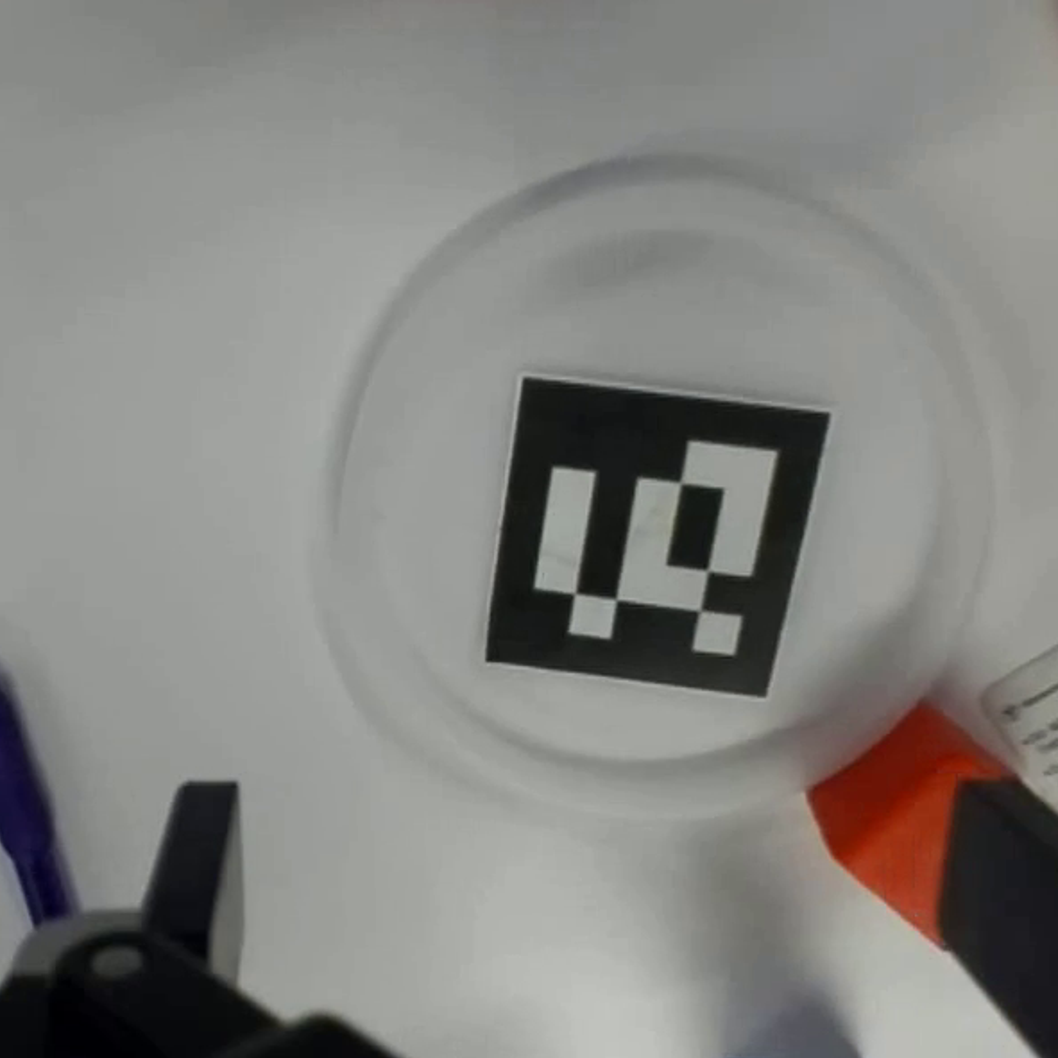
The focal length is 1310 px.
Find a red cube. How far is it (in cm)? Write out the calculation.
Pixel: (899, 815)
Endpoints: (861, 883), (977, 744)
Size in the image = sqrt((977 - 861)^2 + (883 - 744)^2) = 181 px
Actual size: about 3.4 cm
Depth = focal length * actual size / size in the image = 1310 * 3.4 / 181 = 24.6 cm
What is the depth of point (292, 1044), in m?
0.096
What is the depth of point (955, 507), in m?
0.241
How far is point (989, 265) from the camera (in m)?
0.228
